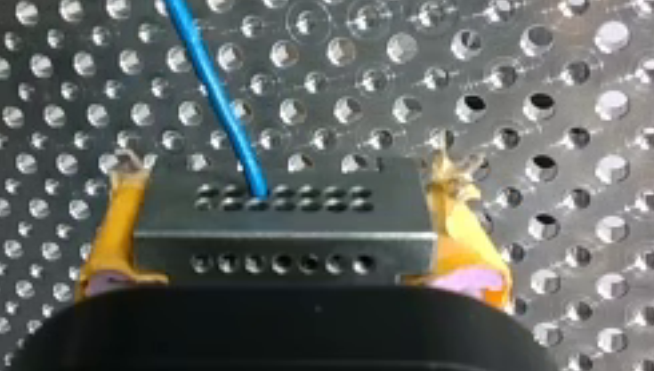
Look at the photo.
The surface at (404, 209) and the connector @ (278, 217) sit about 1.8 centimetres from each other.
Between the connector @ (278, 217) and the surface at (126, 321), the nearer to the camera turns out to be the surface at (126, 321).
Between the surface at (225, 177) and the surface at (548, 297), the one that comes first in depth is the surface at (225, 177).
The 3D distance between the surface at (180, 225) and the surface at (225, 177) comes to 1.4 centimetres.
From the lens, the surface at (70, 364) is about 7.8 centimetres away.
